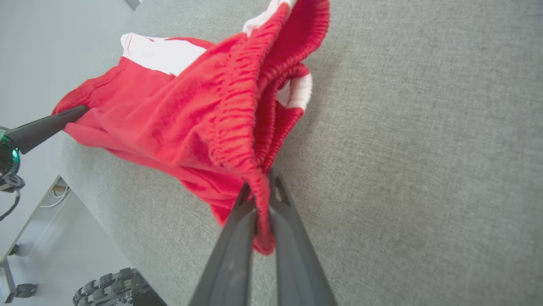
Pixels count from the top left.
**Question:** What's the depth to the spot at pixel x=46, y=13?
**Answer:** roughly 62.9 cm

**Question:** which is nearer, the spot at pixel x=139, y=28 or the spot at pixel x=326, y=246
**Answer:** the spot at pixel x=326, y=246

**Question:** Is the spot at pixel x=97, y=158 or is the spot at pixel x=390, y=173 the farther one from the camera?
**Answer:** the spot at pixel x=97, y=158

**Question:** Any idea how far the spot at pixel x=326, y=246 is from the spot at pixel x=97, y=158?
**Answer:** roughly 28.2 cm

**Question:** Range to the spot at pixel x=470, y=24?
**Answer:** roughly 11.9 cm

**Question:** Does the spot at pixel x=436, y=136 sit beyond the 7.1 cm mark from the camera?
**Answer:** yes

